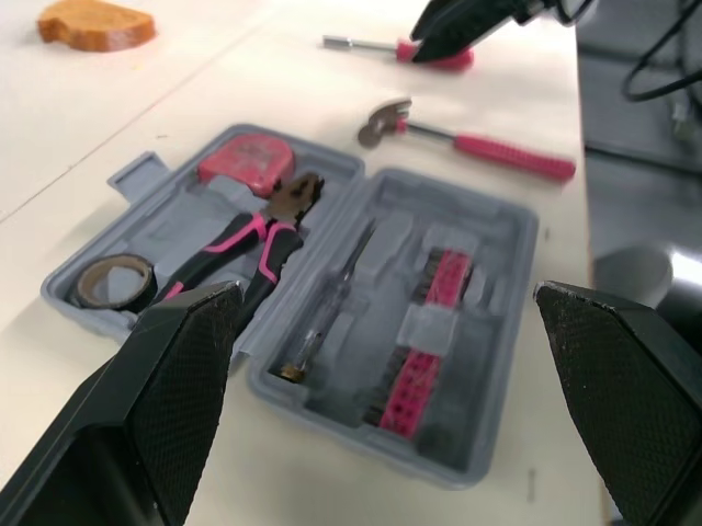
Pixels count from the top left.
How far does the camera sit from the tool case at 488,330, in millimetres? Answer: Approximately 245 millimetres.
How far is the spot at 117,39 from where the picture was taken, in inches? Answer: It's about 18 inches away.
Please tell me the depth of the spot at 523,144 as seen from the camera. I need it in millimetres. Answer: I'd estimate 402 millimetres.
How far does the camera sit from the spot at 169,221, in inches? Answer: Close to 11 inches.
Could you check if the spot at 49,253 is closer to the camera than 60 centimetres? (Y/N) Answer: Y
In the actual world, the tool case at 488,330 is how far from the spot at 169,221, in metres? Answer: I get 0.21 metres.
